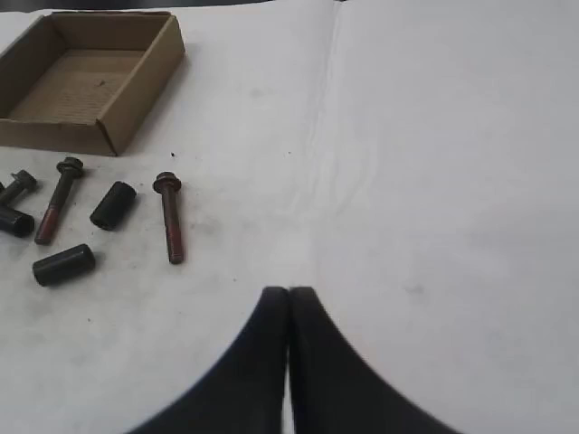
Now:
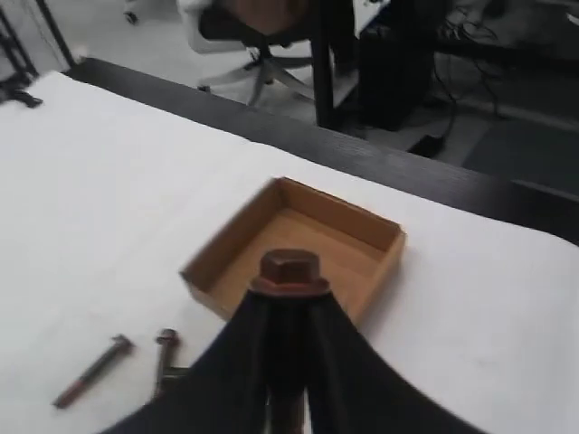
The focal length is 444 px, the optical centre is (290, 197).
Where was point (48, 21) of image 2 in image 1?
out of view
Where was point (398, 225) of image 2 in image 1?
[169, 13]
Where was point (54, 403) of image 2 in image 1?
out of view
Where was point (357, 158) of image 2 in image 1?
out of view
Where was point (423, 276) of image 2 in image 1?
[207, 58]
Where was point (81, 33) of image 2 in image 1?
out of view
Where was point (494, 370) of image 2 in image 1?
[272, 98]
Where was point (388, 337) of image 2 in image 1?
[181, 107]
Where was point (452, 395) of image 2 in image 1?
[240, 124]
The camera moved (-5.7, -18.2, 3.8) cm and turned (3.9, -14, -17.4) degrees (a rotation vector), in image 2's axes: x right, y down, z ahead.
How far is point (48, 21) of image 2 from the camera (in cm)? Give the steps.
In image 1: out of view, so can't triangulate
Depth ≈ 193.6 cm
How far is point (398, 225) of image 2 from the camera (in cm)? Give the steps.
In image 1: (169, 13)
Lens distortion: small
With the camera's turn undone = (169, 13) rotated by (-3.9, 14, 17.4) degrees = (333, 40)
Shift in y = 40 - 225 = -185 px
Pixels from centre = 40 - 197 = -157 px
Depth = (focal length * move down - pixels from centre * move ahead) / shift = (444 * (-18.2) - (-157) * 3.8) / (-185) = (-8080.8 - (-596.6)) / (-185) = -7484.2 / (-185) = 40.5 cm
